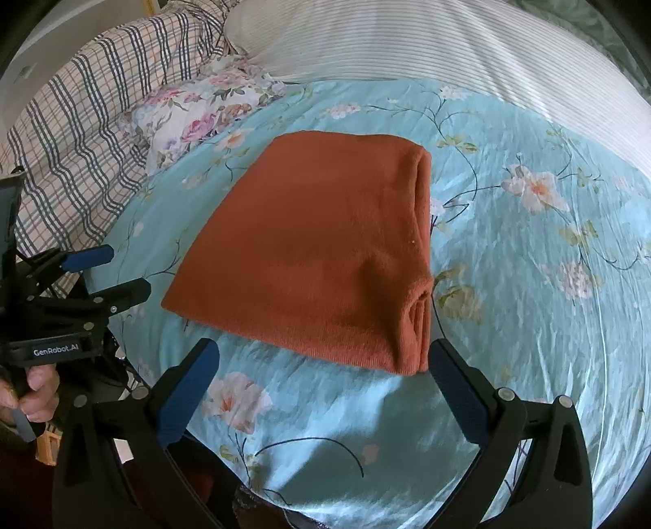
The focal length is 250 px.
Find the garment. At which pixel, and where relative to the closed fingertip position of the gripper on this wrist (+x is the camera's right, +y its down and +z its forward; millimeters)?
(317,244), offset (-4, -55, 70)

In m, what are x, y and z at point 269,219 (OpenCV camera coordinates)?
(-0.049, -0.045, 0.230)

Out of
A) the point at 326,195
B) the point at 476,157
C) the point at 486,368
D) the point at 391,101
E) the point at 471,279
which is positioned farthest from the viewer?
the point at 391,101

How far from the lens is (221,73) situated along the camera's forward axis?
0.518 meters

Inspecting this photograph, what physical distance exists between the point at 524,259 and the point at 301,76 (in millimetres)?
663

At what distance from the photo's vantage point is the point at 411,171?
0.229 m

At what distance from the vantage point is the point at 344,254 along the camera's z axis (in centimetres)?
18.7

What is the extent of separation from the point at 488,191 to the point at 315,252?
0.790ft

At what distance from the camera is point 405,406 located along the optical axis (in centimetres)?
14.6

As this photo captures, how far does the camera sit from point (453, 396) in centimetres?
7.9

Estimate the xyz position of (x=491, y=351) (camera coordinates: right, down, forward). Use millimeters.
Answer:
(122, 61, 142)

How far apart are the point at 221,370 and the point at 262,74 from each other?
0.758 meters

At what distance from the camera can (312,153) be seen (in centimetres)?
29.0

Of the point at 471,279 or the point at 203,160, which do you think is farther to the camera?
the point at 203,160

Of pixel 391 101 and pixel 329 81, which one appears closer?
pixel 391 101

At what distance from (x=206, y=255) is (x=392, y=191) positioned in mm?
186

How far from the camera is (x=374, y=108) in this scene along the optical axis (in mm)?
394

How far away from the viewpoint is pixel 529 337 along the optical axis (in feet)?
0.436
